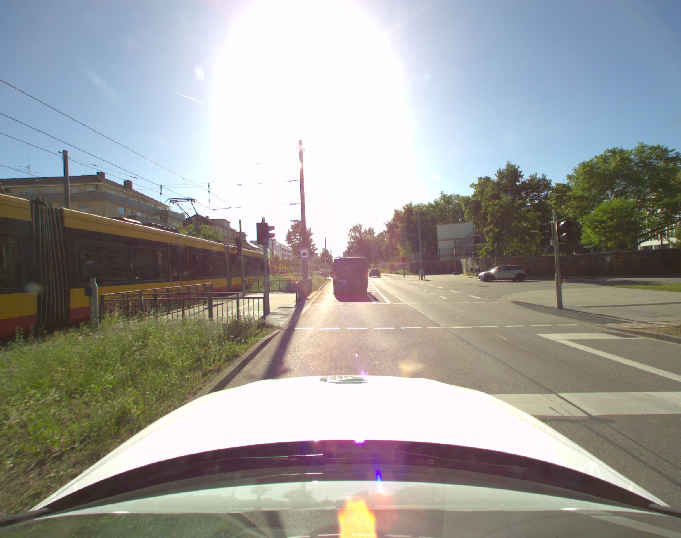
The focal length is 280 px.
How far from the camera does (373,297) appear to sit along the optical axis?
599 inches

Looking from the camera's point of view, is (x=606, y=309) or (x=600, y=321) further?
(x=606, y=309)

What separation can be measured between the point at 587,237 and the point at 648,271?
19.8ft

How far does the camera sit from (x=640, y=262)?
87.0ft

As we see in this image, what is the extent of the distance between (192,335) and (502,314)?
8.86 meters

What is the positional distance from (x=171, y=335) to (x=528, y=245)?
3998cm

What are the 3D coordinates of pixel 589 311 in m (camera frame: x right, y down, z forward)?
(7.95, 1.35, 9.09)

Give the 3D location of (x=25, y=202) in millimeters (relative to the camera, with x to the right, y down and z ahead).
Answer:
(-7263, -1519, 6506)

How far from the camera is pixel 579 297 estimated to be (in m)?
12.5

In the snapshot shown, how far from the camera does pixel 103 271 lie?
369 inches

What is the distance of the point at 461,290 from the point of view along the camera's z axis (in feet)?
59.2

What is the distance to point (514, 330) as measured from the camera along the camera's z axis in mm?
6804

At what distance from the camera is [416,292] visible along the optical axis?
17392 millimetres

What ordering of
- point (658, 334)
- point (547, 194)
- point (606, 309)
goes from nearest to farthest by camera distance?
point (658, 334) < point (606, 309) < point (547, 194)

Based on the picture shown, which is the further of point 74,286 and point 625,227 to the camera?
point 625,227

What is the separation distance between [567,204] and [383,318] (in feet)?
178

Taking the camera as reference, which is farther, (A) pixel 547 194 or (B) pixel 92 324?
(A) pixel 547 194

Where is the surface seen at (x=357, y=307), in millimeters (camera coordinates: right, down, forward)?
(670, 1516, 11190)

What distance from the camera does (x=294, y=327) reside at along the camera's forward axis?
7511mm

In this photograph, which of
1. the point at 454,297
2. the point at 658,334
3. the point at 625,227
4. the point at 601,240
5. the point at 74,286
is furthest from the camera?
the point at 601,240

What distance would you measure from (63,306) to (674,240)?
144ft

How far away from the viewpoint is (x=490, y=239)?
32.4 metres

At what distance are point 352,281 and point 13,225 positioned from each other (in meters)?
12.7
